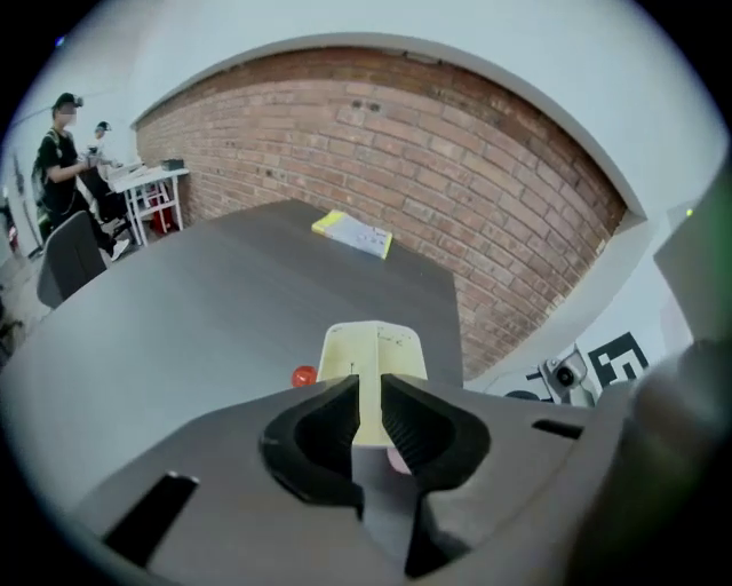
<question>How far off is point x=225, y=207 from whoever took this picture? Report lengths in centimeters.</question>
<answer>Roughly 94.3 cm</answer>
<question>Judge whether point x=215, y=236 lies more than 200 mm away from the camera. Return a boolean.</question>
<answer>True</answer>
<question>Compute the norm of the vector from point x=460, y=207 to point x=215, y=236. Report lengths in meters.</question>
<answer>Roughly 0.791 m</answer>
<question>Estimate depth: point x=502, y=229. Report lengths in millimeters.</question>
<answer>Roughly 526 mm</answer>
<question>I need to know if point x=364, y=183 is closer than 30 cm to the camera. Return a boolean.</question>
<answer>False</answer>
